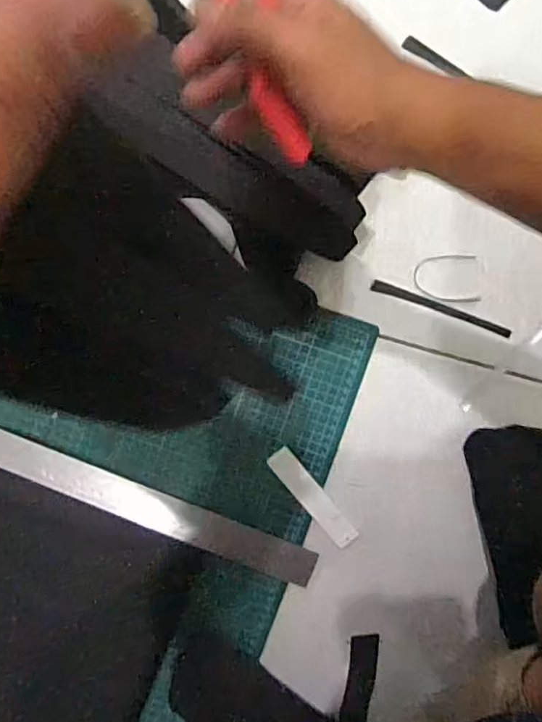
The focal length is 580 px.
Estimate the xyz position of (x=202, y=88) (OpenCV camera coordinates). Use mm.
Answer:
(-40, -159, 338)

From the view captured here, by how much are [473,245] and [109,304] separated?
14.12 inches

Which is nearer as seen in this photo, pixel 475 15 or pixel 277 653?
pixel 475 15

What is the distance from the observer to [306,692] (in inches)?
23.13

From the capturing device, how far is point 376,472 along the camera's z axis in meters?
0.577

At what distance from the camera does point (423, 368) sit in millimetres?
571

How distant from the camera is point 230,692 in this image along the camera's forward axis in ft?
1.967

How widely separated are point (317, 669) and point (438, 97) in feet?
1.764

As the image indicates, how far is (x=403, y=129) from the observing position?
0.940 ft

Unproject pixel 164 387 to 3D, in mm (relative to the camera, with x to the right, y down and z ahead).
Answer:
(-108, 27, 589)

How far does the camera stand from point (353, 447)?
57.9 cm

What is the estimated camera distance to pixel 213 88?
339mm

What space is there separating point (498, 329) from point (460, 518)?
0.190 metres

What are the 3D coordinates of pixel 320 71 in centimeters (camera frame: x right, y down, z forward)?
(2.4, -13.9, 27.8)

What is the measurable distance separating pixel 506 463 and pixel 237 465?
0.866 feet

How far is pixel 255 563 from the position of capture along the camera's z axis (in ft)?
1.974

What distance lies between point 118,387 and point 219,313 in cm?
12.8

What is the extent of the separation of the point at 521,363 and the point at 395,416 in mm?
131

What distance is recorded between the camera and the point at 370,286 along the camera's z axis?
56.7cm
